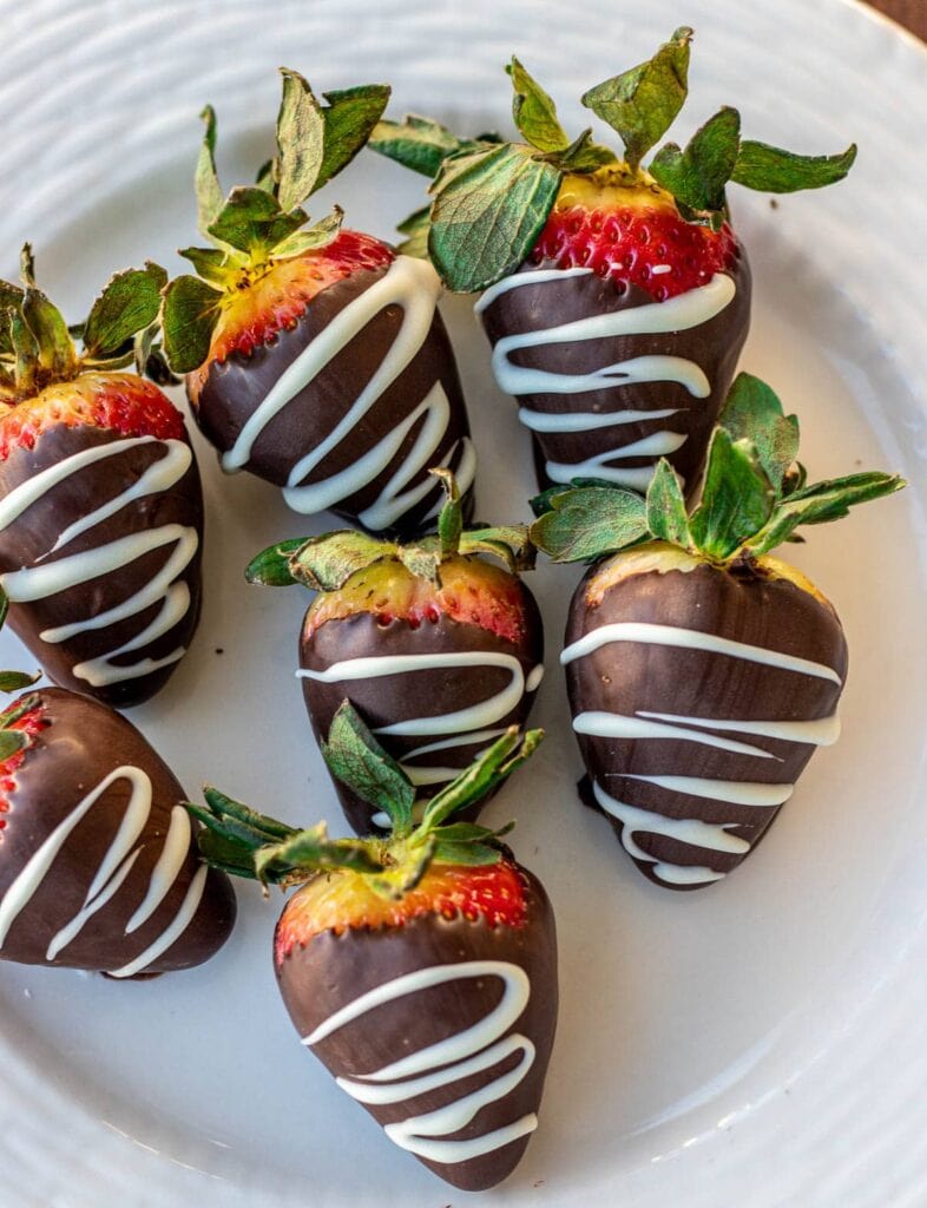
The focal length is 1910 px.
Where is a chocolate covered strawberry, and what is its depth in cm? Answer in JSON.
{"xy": [702, 642], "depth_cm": 24.0}
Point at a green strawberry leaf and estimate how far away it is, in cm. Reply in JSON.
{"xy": [821, 506], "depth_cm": 23.6}
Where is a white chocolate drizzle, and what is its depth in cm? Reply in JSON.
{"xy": [696, 735], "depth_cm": 24.5}
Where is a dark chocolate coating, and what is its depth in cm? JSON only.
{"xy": [432, 1013], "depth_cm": 23.5}
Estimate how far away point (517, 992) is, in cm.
23.9
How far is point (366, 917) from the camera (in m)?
0.234
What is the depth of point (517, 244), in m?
0.250
